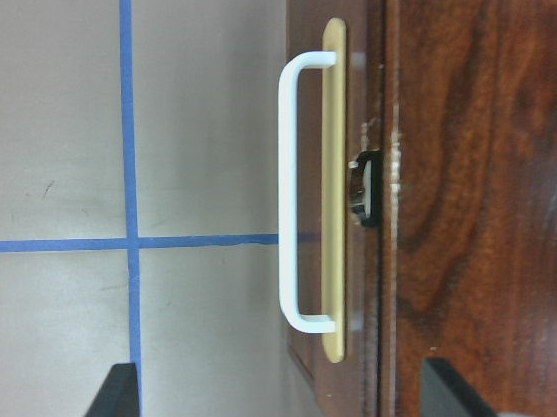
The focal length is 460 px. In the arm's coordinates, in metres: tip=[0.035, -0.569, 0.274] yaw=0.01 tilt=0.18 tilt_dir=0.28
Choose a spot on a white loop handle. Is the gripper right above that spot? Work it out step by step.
White loop handle: at (290, 193)
Spot straight below the gripper: (204, 249)
Gap right in the image: about 0.039 m
Gap up in the image: about 0.057 m
Image right, in the arm's axes = (cos(yaw), sin(yaw)) = (cos(0.01), sin(0.01)) = (1.000, 0.010)
Image up, in the arm's axes = (-sin(yaw), cos(yaw)) = (-0.010, 1.000)
Move = gap right * image right + gap up * image up = 0.039 * (1.000, 0.010) + 0.057 * (-0.010, 1.000) = (0.038, 0.057) m
Target = tip + move = (0.035, -0.569) + (0.038, 0.057) = (0.073, -0.512) m
Distance to move = sqrt(0.038^2 + 0.057^2) = 0.069 m
Lined up (within 0.02 m)? 0.069 >= 0.02, so no
